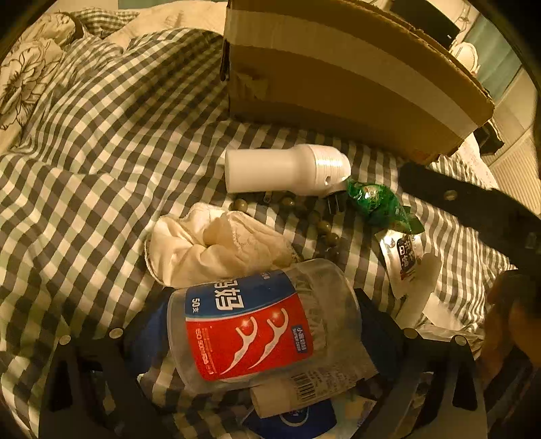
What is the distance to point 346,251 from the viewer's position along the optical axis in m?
0.145

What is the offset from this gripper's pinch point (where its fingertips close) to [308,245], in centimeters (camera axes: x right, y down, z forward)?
(3.3, -2.4, 1.7)

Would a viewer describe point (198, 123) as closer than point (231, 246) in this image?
No

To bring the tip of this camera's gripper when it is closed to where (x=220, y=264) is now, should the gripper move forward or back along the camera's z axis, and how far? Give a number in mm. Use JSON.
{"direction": "back", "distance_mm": 24}

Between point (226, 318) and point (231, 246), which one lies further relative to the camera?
point (231, 246)

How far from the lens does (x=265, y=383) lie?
8.0 cm

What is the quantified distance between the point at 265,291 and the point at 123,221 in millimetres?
100

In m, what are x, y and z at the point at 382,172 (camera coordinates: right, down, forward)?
(0.120, -0.059, 0.178)

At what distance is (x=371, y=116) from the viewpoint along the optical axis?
0.463ft

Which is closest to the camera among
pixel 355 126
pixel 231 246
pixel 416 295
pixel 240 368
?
pixel 240 368

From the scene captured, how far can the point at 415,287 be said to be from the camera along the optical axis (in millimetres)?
135

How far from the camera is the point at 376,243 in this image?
0.147m

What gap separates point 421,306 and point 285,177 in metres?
0.150

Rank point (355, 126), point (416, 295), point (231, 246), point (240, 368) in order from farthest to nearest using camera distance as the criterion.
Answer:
point (355, 126) → point (416, 295) → point (231, 246) → point (240, 368)

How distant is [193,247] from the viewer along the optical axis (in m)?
0.111

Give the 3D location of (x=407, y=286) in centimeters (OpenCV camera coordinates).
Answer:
(12.1, 4.6, 13.9)

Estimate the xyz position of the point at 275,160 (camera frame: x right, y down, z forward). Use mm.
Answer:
(9, -47, 134)

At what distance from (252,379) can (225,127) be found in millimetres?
184

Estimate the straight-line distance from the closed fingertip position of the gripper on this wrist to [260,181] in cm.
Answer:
6.8

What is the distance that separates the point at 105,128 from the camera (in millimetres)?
117

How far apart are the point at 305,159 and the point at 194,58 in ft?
0.687

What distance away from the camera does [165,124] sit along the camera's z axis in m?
0.149

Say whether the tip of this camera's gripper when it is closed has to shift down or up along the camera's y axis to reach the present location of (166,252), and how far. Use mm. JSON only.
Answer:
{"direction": "up", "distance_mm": 22}

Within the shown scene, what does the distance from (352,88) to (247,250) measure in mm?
139

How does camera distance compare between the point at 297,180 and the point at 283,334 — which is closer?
the point at 283,334

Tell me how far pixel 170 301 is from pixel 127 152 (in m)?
0.126

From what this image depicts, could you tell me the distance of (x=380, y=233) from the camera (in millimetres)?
144
